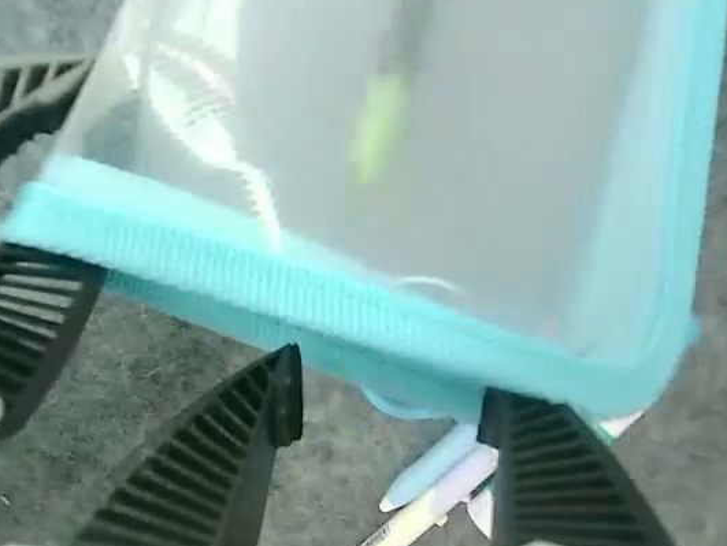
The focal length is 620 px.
Estimate depth: the point at (x=251, y=486).
[1] 19.1 cm
[2] 9.3 cm
Answer:
[2]
Between the thin white pen at (x=389, y=542) and the point at (x=259, y=289), what's the distance?
[1] 10.1 cm
[2] 16.5 cm
Answer:
[2]
Measure the point at (x=431, y=320) to the point at (x=33, y=28), straight line.
[1] 29.7 cm
[2] 16.9 cm
Answer:
[2]
Looking at this photo, would you say the point at (x=611, y=471) is nearer to the camera than the thin white pen at (x=389, y=542)?
[1] Yes
[2] No
Answer:
[1]
Straight-line distance, the point at (x=63, y=301) to the point at (x=251, y=486)?
[1] 4.9 cm
[2] 3.2 cm
Answer:
[1]
Is the point at (x=33, y=28) at a shallower depth than the point at (x=63, y=301)?
[1] Yes
[2] No
Answer:
[2]
